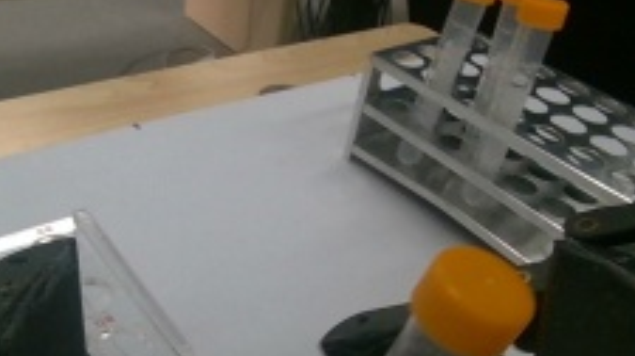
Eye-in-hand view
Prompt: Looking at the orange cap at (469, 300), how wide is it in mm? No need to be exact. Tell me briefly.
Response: 19 millimeters, roughly.

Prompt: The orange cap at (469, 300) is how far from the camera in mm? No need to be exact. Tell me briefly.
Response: It's about 110 millimeters away.

